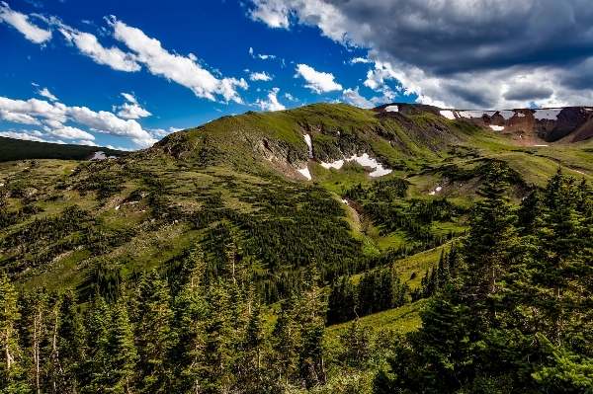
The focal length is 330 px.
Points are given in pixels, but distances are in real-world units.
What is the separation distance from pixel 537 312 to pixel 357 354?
106 feet

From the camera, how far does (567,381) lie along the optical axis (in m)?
13.7

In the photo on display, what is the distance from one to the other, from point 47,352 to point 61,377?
680 centimetres

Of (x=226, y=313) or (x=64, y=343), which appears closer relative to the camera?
(x=226, y=313)

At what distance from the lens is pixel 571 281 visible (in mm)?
18766

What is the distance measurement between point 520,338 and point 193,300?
33.0 m

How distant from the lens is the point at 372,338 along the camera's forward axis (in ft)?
169

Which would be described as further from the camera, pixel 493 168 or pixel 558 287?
pixel 493 168

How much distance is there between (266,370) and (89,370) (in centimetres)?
2386

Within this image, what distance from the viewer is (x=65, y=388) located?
62.5 m

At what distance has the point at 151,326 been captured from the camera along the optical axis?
1555 inches

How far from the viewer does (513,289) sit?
67.5 ft

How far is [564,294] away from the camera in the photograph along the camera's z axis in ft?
63.2

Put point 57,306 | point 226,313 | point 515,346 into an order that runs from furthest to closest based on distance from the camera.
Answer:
point 57,306, point 226,313, point 515,346

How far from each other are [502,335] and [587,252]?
6.98 m

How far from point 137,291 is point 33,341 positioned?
18238 mm

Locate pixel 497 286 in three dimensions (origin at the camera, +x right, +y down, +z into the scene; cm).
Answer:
(1429, 639, 2311)

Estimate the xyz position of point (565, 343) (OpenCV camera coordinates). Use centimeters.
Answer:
(1371, 745, 1656)

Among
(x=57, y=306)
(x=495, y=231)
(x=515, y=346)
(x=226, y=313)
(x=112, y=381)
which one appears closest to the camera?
(x=515, y=346)

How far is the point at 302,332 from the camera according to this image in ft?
165

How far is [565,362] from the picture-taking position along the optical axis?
13805 millimetres

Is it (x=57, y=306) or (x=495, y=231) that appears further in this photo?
(x=57, y=306)

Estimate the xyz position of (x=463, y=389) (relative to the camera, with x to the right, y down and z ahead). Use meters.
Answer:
(9.61, 11.12, 18.77)
